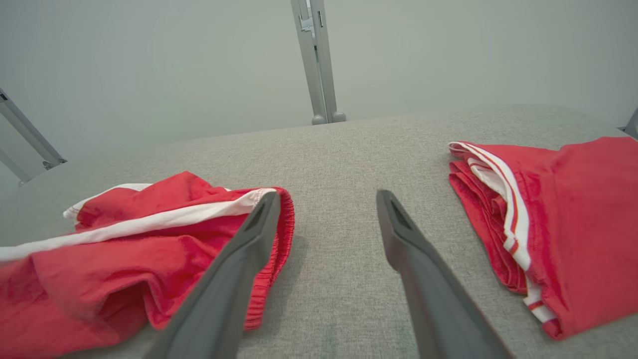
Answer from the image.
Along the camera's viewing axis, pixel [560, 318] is thirteen centimetres out.
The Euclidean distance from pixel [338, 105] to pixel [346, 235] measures fifty-six centimetres.
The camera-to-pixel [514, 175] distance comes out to nineteen centimetres.
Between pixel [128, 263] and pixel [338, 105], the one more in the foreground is pixel [128, 263].
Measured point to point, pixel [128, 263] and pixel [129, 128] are eighty-one centimetres apart.
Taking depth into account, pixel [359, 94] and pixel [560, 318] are sixty-four centimetres apart.
